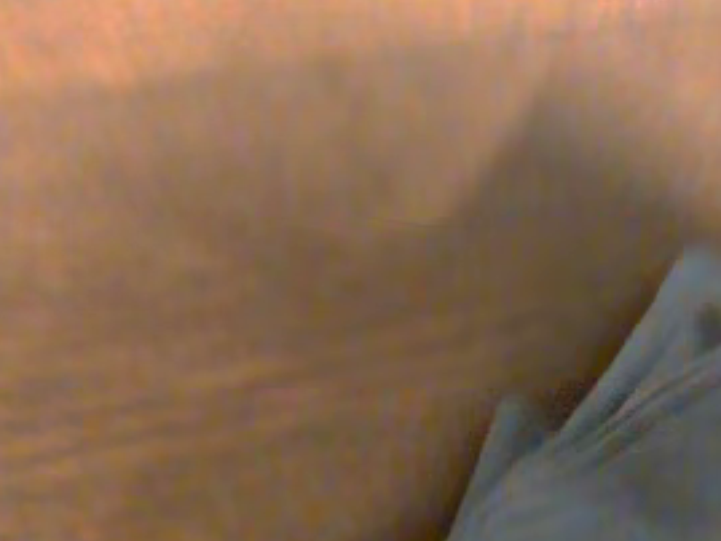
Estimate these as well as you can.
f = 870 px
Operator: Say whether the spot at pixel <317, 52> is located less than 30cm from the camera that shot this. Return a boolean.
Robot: true
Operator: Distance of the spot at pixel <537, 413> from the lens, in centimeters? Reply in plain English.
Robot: Measured from the camera, the spot at pixel <537, 413> is 23.3cm away.
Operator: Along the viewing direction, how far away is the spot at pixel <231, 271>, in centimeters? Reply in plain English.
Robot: The spot at pixel <231, 271> is at a depth of 22.9cm.
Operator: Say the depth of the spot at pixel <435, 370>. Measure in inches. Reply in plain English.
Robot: In camera coordinates, the spot at pixel <435, 370> has a depth of 9.1in.
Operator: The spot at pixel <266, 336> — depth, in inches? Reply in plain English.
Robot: Along the camera's viewing axis, the spot at pixel <266, 336> is 8.8in out.
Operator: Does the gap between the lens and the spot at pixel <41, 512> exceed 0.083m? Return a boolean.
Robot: true
